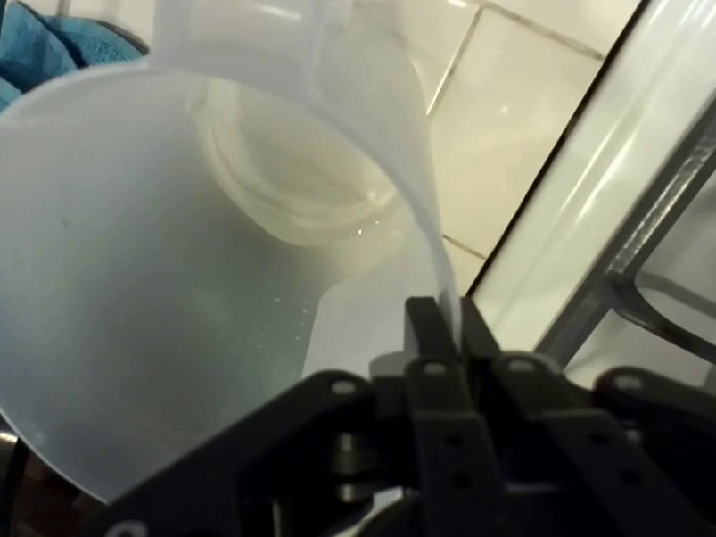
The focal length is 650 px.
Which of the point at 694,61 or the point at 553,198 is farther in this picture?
the point at 553,198

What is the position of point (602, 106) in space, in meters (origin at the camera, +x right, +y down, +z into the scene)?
(0.109, -0.073, 0.298)

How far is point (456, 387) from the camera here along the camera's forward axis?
122mm

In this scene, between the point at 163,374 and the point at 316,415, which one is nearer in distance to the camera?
the point at 316,415

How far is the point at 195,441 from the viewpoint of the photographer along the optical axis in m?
0.226

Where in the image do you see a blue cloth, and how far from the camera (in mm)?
(45, 46), 364 mm

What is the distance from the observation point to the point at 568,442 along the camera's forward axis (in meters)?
0.099

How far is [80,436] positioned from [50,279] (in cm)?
5.1

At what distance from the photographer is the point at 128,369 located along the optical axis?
22.3cm

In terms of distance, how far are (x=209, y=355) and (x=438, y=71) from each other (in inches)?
6.78

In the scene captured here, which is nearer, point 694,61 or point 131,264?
point 131,264

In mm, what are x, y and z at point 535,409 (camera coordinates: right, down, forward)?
(30, 24, 112)

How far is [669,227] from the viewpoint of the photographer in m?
0.314

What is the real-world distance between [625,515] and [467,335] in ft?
0.213

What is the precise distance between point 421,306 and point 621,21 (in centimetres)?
18.7

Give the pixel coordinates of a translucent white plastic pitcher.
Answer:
[107,230]

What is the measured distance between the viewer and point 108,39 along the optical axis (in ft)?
1.164

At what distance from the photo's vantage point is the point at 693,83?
28.3 centimetres

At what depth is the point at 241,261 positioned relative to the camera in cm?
26.4
